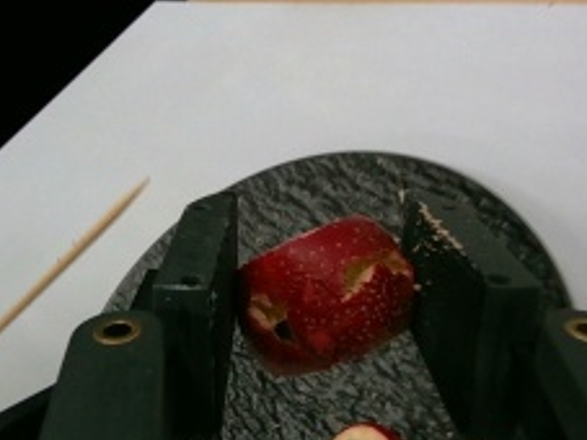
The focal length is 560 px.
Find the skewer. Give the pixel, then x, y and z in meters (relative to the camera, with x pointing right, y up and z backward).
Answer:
(37,291), at (-0.161, -0.044, -0.349)

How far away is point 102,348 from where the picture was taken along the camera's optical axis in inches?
2.47

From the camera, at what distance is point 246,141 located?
1.180 feet

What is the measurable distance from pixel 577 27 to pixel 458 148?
0.327 feet

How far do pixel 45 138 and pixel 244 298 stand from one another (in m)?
0.454

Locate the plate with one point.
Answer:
[502, 226]

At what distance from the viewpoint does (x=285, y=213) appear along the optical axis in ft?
0.915

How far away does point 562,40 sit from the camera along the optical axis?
29.9cm

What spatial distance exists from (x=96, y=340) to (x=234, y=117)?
329 millimetres

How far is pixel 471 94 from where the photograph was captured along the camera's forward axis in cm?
30.2

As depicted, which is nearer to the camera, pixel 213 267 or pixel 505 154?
pixel 213 267

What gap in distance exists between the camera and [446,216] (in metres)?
0.089

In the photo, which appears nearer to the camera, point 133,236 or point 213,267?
point 213,267

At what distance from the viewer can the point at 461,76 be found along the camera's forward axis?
0.314 m

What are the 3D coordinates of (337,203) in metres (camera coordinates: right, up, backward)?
(0.021, 0.008, -0.270)

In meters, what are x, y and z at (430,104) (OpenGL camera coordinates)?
(0.075, 0.064, -0.310)

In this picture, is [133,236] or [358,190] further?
[133,236]

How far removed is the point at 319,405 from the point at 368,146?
147mm

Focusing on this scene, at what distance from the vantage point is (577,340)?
0.065 m
